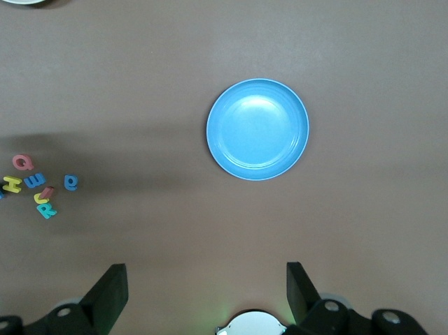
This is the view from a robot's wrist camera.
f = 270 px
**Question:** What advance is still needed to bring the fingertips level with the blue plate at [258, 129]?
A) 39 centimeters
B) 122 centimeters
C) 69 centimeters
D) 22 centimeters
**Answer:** A)

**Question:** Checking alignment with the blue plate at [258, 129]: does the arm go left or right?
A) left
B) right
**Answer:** B)

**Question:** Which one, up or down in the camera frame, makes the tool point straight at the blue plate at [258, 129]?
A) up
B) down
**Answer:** A)

